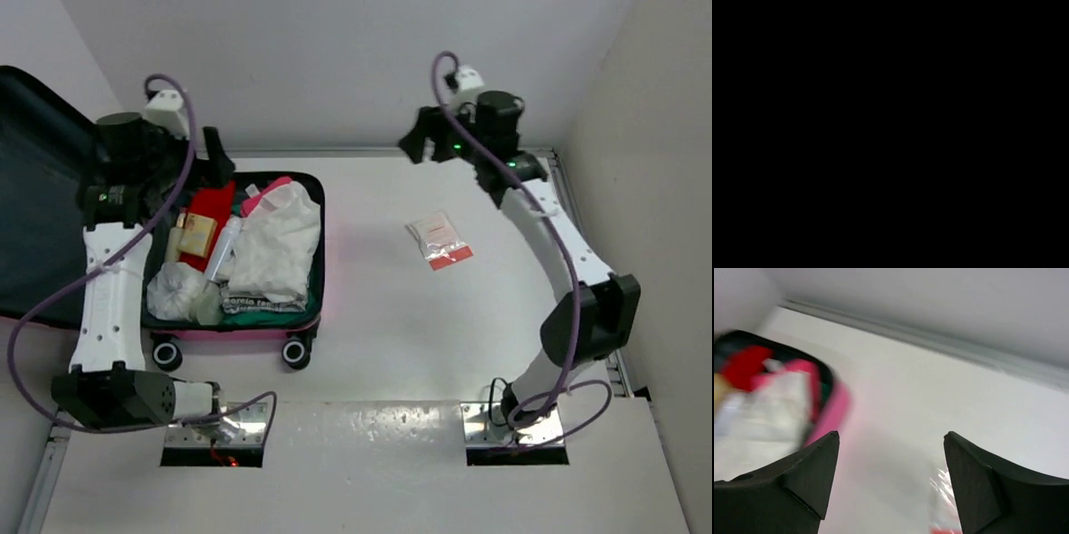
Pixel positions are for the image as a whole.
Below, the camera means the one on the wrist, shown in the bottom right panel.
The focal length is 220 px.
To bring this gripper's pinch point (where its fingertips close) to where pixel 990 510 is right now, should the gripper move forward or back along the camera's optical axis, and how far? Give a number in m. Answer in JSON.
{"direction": "back", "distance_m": 0.070}

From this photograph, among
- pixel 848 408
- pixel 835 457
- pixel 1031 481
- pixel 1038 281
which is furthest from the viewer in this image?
pixel 848 408

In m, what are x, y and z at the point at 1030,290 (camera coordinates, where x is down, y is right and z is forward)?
(-0.189, 0.225, 0.359)

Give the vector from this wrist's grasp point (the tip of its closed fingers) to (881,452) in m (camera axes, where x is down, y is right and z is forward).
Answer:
(0.085, -0.027, 0.326)

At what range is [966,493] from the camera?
0.342ft

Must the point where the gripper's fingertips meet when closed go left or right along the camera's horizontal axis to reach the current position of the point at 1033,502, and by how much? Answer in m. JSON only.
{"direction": "right", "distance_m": 0.038}

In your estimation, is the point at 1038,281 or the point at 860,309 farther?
the point at 860,309

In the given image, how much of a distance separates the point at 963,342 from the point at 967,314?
0.09 metres

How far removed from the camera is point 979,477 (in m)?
0.09

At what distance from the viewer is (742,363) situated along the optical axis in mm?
535

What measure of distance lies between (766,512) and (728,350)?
0.67 m

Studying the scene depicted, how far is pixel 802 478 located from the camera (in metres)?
0.09

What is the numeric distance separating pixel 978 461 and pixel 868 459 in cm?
40.8

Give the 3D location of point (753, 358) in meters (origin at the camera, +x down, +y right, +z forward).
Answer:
(-0.111, -0.351, 0.532)

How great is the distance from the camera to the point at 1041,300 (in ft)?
1.20

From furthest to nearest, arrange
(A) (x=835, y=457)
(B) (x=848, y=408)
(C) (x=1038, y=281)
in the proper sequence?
1. (B) (x=848, y=408)
2. (C) (x=1038, y=281)
3. (A) (x=835, y=457)

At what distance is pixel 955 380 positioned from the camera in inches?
19.81

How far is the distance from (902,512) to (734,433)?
1.215ft

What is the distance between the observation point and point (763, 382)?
0.46m

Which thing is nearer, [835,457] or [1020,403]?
[835,457]

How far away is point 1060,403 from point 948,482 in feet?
0.90

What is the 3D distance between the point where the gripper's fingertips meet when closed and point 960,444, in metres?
0.05

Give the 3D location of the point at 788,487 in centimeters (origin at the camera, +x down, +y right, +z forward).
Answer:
(3.0, -3.8, 7.8)

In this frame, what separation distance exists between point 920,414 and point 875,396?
0.397ft

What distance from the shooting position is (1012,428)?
434 mm

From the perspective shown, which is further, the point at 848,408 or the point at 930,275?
the point at 848,408

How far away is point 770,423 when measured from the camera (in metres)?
0.39
